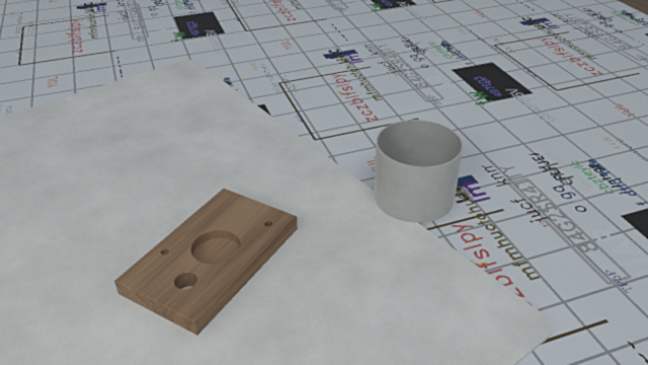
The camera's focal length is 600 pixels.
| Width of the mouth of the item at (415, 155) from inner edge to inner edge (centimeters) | 5.7 cm |
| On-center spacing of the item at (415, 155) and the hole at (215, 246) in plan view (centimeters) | 15.0 cm |
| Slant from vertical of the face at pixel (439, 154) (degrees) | 1 deg |
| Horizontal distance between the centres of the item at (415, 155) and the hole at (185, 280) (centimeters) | 17.6 cm |
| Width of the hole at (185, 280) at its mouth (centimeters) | 1.4 cm |
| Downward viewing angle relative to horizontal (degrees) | 37 deg |
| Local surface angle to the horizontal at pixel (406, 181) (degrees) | 89 deg |
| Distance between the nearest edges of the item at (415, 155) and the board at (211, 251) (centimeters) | 6.2 cm |
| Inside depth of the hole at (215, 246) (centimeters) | 0.7 cm |
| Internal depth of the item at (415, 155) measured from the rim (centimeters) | 4.4 cm |
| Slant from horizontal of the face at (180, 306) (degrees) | 1 deg |
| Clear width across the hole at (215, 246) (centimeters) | 3.1 cm |
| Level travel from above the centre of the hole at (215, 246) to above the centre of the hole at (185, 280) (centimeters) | 3.3 cm |
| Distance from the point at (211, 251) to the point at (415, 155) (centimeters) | 16.9 cm |
